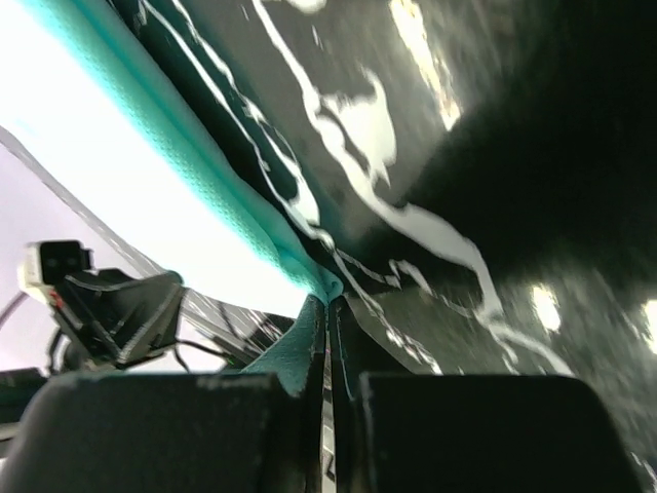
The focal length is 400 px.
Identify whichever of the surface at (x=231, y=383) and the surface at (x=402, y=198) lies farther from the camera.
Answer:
The surface at (x=402, y=198)
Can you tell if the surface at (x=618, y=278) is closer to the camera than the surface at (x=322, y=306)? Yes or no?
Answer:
Yes
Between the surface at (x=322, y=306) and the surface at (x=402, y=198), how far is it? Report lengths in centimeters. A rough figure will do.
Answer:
About 6 cm
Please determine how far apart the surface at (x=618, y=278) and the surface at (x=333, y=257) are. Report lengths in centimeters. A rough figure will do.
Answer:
About 8 cm
